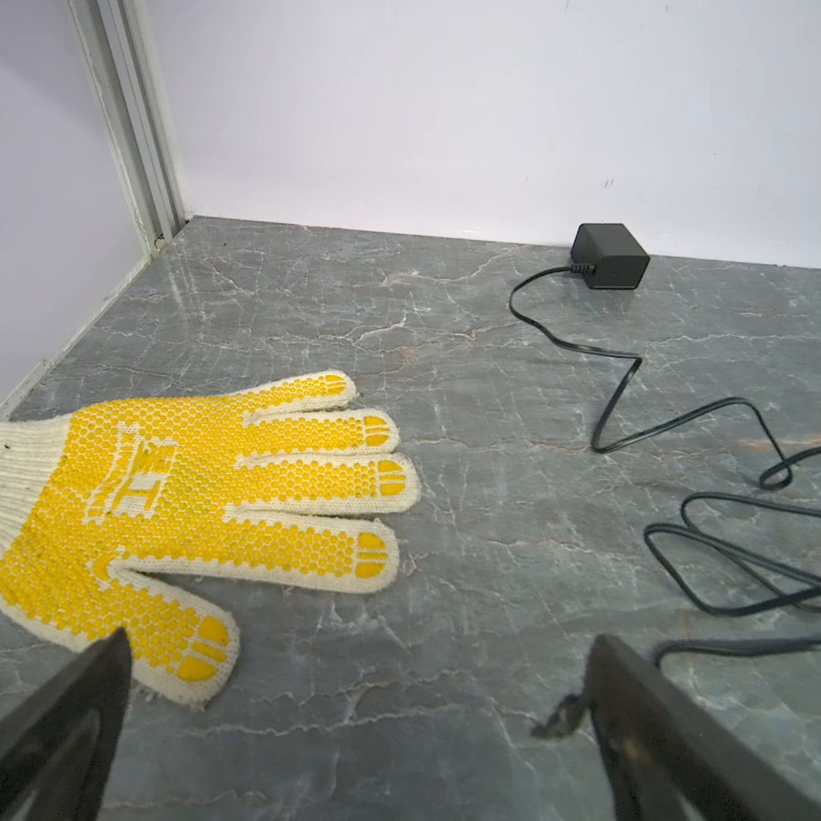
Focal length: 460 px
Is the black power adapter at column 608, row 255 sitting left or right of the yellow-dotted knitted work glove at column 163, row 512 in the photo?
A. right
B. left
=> A
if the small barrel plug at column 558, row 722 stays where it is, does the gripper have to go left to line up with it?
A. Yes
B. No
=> B
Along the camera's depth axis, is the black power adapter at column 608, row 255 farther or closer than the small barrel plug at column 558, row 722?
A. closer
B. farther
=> B
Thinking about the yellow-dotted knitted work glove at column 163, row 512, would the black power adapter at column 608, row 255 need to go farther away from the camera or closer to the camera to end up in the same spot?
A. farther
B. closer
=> B
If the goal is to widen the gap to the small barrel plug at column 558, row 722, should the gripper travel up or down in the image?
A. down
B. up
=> B
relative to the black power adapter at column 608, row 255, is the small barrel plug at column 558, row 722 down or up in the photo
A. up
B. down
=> B
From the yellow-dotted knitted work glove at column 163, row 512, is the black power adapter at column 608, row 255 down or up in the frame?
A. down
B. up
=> B
